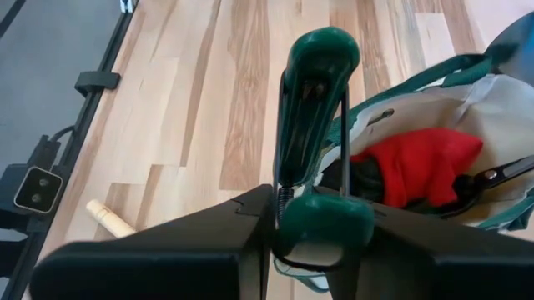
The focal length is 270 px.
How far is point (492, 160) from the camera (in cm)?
18.5
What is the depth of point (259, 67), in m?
0.388
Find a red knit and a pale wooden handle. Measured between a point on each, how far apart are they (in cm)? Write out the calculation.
Red knit: at (423, 157), depth ≈ 19.2 cm
Pale wooden handle: at (106, 217), depth ≈ 29.1 cm
Gap in the image plane ≈ 29.3 cm
Depth gap = 29.1 - 19.2 = 9.9 cm
Straight-line distance = √(gap in the image plane² + depth gap²) = √(29.3² + 9.9²) = 30.9 cm
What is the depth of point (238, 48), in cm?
40.5
